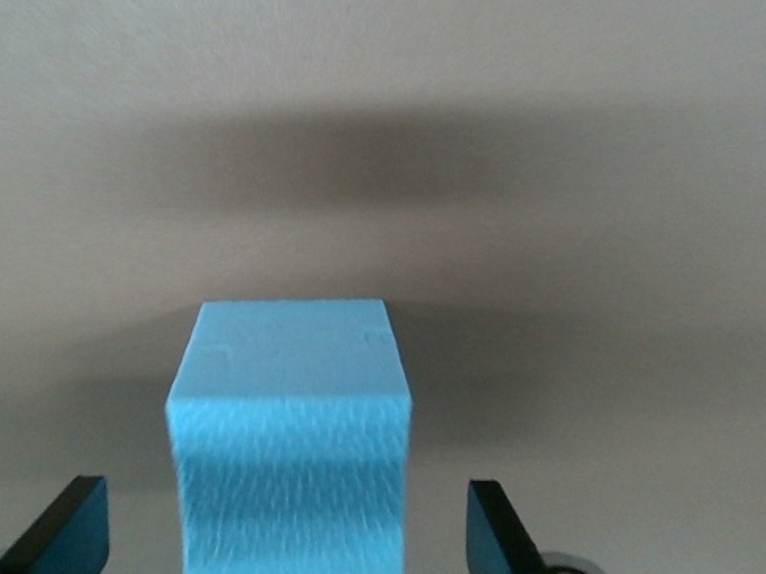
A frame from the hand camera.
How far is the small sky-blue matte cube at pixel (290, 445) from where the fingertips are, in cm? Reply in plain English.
The separation between the fingertips and the small sky-blue matte cube at pixel (290, 445) measures 3 cm.

